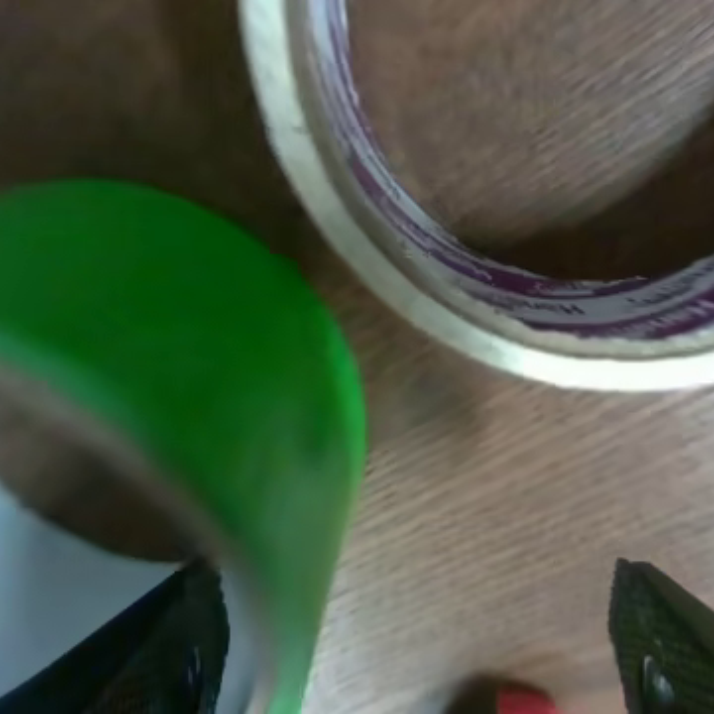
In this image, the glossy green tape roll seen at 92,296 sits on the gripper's left.
